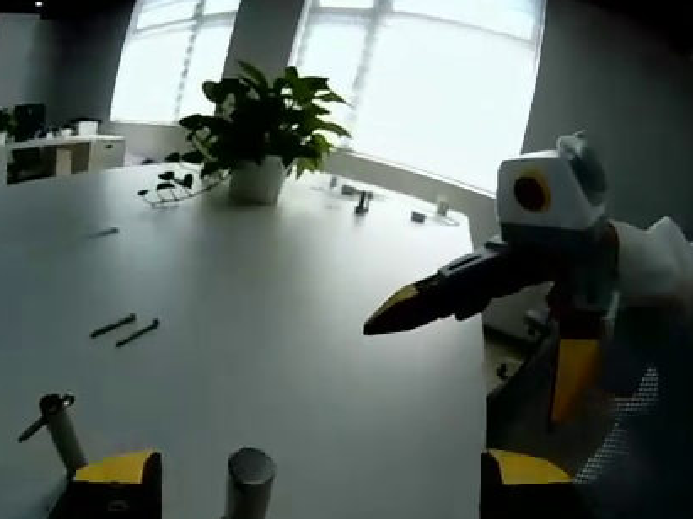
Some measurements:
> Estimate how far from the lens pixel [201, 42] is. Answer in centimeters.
The distance from the camera to pixel [201, 42] is 278.8 centimeters.
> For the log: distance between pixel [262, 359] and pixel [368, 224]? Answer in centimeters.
In the real scene, pixel [262, 359] and pixel [368, 224] are separated by 66.9 centimeters, point to point.
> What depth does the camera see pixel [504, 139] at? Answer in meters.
Relative to the camera, pixel [504, 139] sits at a depth of 2.153 meters.
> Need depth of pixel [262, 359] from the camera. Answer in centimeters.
The distance between the lens and pixel [262, 359] is 29.1 centimeters.
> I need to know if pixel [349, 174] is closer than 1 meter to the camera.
No.
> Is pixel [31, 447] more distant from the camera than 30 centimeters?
No.
